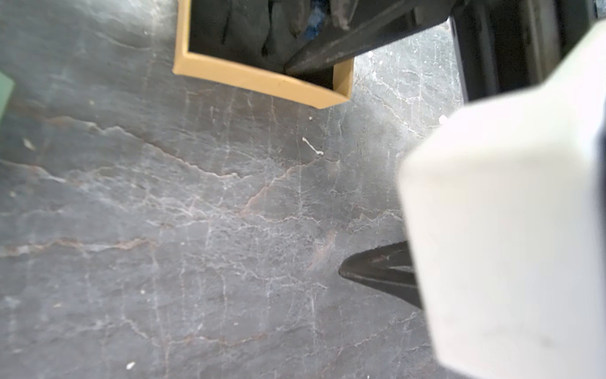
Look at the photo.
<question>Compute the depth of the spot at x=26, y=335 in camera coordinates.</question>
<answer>11.3 centimetres</answer>
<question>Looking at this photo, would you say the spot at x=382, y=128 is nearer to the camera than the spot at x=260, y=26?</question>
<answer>no</answer>
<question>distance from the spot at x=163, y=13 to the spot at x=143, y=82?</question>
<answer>2.9 centimetres</answer>
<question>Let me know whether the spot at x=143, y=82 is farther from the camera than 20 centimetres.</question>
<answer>no</answer>
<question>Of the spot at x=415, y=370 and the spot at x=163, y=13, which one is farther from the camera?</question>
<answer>the spot at x=415, y=370</answer>
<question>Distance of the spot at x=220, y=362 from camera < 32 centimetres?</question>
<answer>yes</answer>
